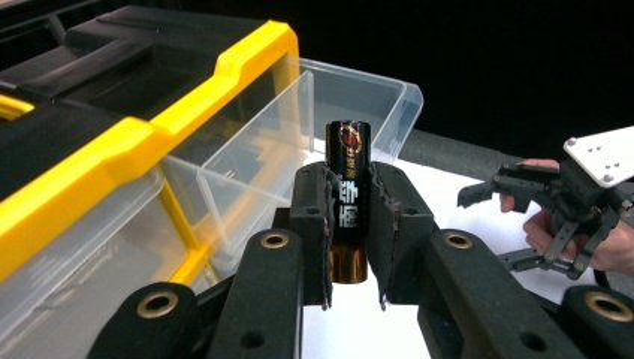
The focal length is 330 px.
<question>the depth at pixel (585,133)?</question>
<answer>around 118.1 centimeters</answer>
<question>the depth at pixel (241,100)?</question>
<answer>around 27.3 centimeters</answer>
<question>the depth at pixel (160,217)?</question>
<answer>around 17.8 centimeters</answer>
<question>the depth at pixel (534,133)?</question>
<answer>around 126.1 centimeters</answer>
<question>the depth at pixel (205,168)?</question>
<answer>around 15.6 centimeters</answer>
